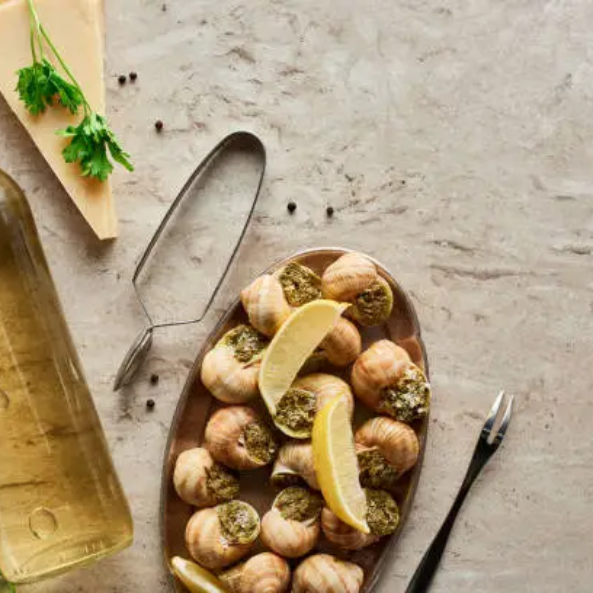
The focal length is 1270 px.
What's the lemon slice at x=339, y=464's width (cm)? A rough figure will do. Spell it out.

two centimetres

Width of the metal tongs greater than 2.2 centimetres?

yes

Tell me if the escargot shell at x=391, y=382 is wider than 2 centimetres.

yes

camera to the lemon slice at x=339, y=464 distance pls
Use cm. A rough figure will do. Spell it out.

sixty-nine centimetres

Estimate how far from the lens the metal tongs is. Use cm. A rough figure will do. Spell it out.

seventy-five centimetres

